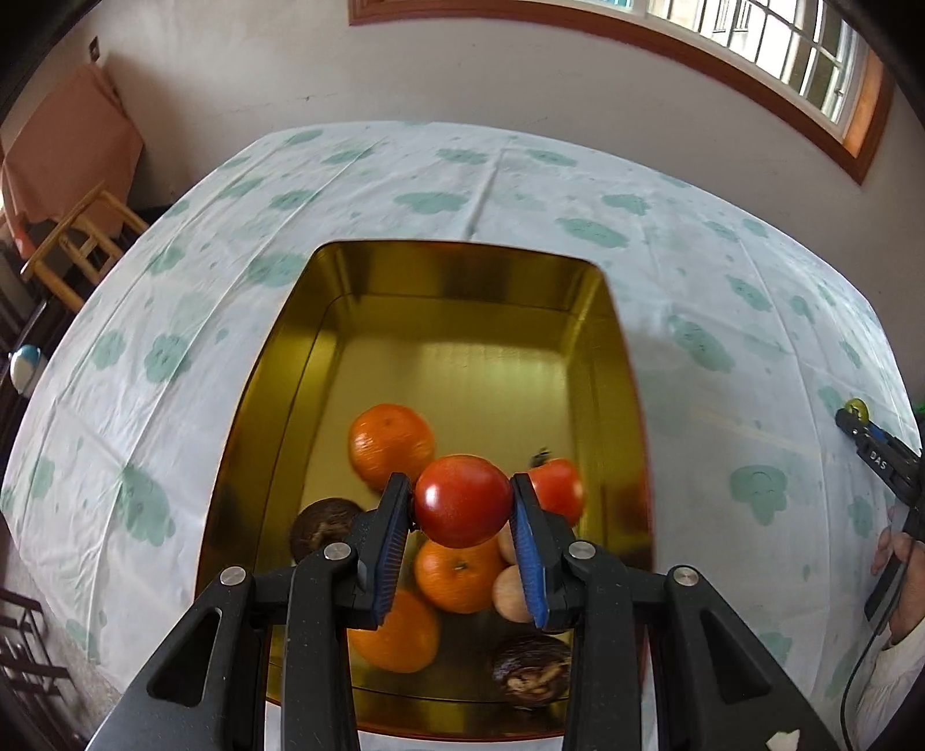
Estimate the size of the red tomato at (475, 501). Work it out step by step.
Real span ~ 3.0 cm
Opposite edges: (414, 501), (512, 501)
Span in the image = 512 - 414 = 98 px
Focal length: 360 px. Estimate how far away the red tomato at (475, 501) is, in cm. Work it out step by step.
Distance from the camera = focal length * real span / span in the image = 360 * 3.0 / 98 = 11.0 cm
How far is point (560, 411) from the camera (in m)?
0.20
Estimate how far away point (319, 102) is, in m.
0.80
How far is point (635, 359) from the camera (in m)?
0.22
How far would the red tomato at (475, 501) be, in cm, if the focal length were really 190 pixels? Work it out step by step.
Distance from the camera = focal length * real span / span in the image = 190 * 3.0 / 98 = 5.8 cm
